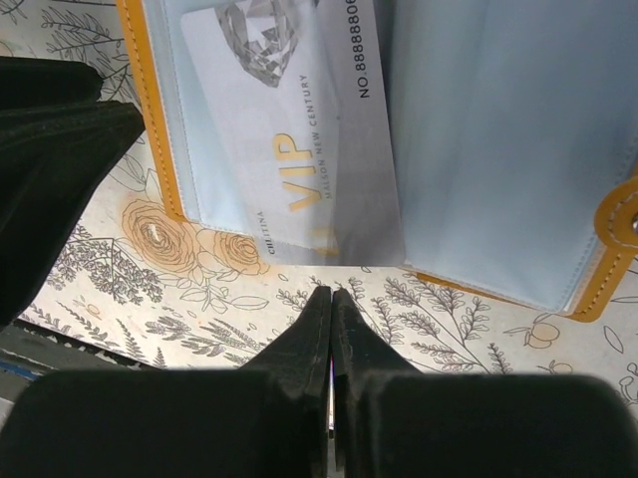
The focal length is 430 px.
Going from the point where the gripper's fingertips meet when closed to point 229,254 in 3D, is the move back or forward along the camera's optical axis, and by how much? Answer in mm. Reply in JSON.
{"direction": "forward", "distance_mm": 35}

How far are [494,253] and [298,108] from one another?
72mm

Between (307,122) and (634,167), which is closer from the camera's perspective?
(634,167)

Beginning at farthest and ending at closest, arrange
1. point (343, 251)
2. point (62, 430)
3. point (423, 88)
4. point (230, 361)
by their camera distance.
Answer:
1. point (230, 361)
2. point (343, 251)
3. point (423, 88)
4. point (62, 430)

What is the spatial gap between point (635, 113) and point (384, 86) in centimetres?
6.0

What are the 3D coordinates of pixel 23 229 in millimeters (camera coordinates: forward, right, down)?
(131, -88, -3)

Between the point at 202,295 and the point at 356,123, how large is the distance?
0.12 m

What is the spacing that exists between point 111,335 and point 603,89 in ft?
0.87

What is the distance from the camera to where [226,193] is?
0.15 meters

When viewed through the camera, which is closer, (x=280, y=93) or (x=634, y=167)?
(x=634, y=167)

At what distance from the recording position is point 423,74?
109 mm

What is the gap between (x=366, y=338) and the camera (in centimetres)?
9.7

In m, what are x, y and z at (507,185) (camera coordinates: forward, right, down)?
(0.115, 0.051, -0.014)

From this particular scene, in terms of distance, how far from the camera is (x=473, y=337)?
165 mm

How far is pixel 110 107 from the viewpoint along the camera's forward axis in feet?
0.45

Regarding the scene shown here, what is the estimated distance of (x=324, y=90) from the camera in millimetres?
118

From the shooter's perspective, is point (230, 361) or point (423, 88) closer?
point (423, 88)

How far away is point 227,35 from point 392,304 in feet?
0.36

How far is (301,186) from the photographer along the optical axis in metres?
0.14

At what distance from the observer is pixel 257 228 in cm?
15.6

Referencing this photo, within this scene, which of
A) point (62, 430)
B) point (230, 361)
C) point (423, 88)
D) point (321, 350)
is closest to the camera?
point (62, 430)

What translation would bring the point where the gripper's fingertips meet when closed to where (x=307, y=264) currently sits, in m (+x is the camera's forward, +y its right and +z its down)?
(0.008, -0.009, -0.011)

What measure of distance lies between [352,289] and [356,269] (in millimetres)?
11

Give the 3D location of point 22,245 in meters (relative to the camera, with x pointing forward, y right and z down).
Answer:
(0.133, -0.090, 0.002)

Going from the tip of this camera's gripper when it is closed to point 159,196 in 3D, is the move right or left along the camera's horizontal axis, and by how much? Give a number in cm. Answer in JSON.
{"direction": "left", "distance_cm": 7.0}

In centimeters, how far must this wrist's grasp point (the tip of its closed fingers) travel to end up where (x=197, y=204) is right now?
6.0

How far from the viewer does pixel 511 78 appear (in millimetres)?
101
